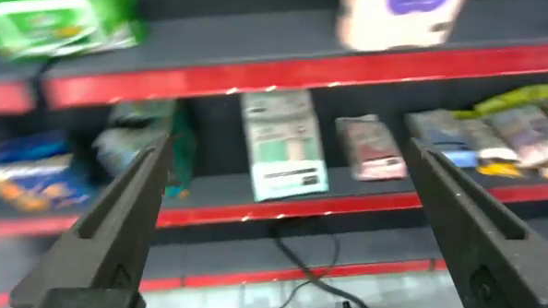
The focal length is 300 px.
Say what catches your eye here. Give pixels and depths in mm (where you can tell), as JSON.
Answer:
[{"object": "packets", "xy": [285, 155], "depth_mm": 718}, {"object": "cable", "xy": [307, 272]}]

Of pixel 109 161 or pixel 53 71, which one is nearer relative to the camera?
pixel 53 71

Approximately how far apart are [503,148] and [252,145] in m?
0.64

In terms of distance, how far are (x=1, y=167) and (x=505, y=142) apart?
47.11 inches

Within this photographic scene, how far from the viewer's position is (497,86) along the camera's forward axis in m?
0.87

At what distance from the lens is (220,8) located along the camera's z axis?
0.52 metres

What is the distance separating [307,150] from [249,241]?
0.45 m

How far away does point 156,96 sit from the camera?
432 mm

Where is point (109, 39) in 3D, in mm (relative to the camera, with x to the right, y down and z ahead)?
(-235, -164, 430)

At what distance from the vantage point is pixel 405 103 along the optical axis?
0.87 m

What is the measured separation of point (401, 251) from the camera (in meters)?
1.02

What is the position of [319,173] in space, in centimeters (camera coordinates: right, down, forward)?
(10.9, 4.8, 72.1)

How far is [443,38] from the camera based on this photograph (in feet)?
1.38

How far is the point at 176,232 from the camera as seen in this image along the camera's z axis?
3.339ft

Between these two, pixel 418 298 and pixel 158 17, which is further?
pixel 418 298

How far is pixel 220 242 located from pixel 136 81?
0.71 metres

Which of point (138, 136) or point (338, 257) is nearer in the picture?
point (138, 136)

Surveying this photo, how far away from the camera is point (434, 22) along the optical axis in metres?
0.40
